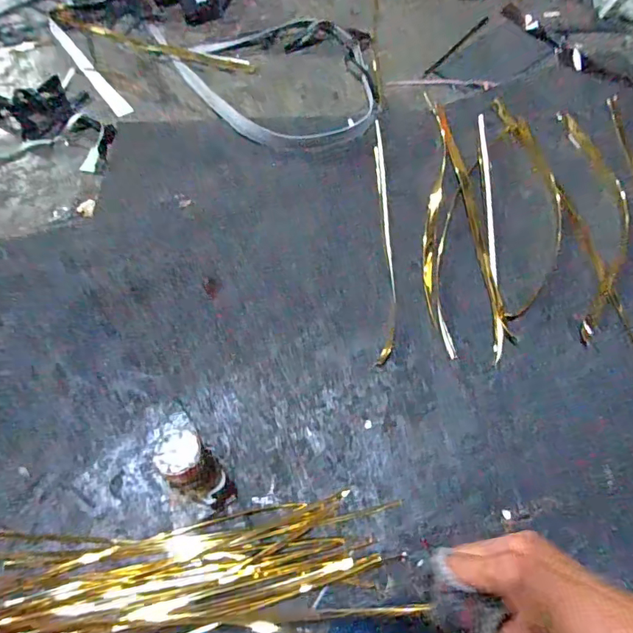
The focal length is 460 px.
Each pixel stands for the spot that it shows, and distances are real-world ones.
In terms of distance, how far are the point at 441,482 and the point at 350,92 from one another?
0.754 m

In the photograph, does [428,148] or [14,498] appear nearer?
[14,498]

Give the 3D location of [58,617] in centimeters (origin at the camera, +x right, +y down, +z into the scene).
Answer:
(-28.7, 33.5, 50.9)

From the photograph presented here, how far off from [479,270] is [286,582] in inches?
20.38

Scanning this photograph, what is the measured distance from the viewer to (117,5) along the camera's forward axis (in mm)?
1034

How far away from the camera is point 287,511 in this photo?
59.5cm

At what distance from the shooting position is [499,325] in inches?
26.54

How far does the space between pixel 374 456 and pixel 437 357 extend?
0.169 meters

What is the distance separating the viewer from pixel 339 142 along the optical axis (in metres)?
0.848

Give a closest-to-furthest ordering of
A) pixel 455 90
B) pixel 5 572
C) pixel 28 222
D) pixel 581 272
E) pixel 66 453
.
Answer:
pixel 5 572 → pixel 66 453 → pixel 581 272 → pixel 28 222 → pixel 455 90

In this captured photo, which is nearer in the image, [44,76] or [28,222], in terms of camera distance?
[28,222]

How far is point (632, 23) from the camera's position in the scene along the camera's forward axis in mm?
939

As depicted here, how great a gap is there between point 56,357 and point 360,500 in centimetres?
48.3

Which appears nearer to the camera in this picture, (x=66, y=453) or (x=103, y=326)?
(x=66, y=453)

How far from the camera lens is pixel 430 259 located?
72.2 centimetres

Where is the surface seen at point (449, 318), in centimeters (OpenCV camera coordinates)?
(20.2, 0.3, 68.6)

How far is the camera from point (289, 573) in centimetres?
56.4

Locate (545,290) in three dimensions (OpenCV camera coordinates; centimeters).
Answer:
(34.5, -3.8, 68.5)

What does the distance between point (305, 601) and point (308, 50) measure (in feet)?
3.265

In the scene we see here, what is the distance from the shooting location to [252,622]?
0.538m

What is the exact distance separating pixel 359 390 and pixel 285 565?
244 millimetres

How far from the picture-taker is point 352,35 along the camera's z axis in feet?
3.174

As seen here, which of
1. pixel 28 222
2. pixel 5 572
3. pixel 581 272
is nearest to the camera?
pixel 5 572
